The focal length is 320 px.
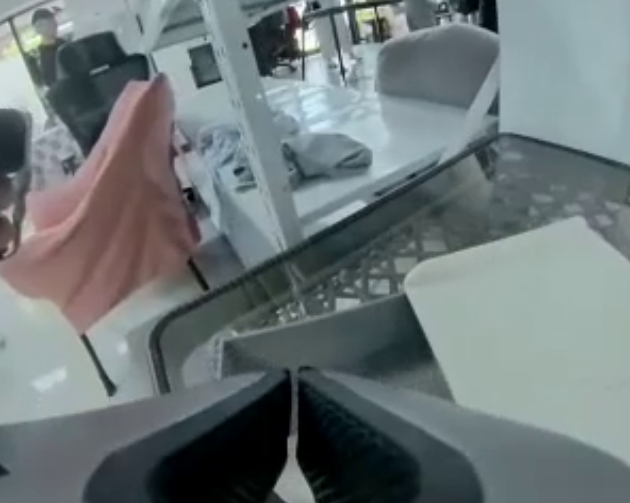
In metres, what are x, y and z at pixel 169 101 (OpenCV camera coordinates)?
(-0.405, -0.409, 0.774)

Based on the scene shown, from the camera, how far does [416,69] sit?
79.5 centimetres

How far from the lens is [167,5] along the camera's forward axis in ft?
1.470

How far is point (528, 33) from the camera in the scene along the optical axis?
0.388m

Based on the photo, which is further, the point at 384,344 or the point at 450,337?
the point at 384,344

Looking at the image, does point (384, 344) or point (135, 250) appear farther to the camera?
point (135, 250)

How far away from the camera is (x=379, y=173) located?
57.4 cm

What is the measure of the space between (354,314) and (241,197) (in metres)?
0.435

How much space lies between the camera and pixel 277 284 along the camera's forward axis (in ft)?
1.142

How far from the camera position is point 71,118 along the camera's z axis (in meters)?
1.072

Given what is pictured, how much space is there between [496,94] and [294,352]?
64.1 cm

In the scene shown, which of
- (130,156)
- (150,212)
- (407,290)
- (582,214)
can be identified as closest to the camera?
(407,290)

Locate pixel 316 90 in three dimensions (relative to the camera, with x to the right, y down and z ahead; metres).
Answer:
(0.009, -0.614, 1.132)

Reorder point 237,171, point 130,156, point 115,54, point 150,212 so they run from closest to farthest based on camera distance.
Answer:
1. point 237,171
2. point 130,156
3. point 150,212
4. point 115,54

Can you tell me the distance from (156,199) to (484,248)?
850 mm

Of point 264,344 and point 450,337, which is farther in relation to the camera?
point 264,344

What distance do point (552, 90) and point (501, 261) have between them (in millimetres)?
428

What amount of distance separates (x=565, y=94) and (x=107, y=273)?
1.100 m

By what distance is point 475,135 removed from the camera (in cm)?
59.3

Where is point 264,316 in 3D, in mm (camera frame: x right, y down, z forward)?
(-51, 68, 330)

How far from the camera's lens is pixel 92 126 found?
1127 mm

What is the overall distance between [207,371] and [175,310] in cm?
7.1

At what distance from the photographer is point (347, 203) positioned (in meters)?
0.535
